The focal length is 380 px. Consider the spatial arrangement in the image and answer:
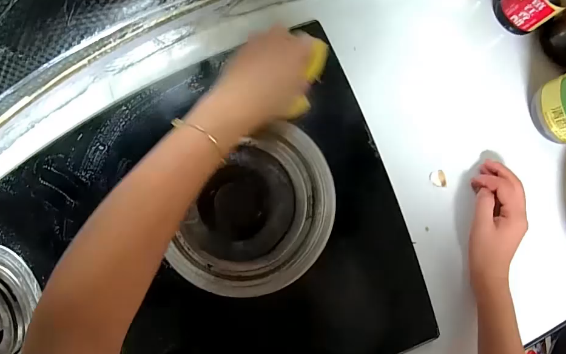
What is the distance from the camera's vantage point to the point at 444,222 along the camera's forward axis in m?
0.41

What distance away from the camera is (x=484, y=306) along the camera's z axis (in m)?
0.35

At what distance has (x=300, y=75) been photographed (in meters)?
0.37

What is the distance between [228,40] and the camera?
0.45 meters

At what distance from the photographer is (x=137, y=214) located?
0.23 meters

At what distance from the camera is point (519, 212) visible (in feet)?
1.18

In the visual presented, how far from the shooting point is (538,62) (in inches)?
17.16

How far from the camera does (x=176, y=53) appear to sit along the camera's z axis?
44.1cm

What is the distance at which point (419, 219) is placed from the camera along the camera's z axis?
1.358ft
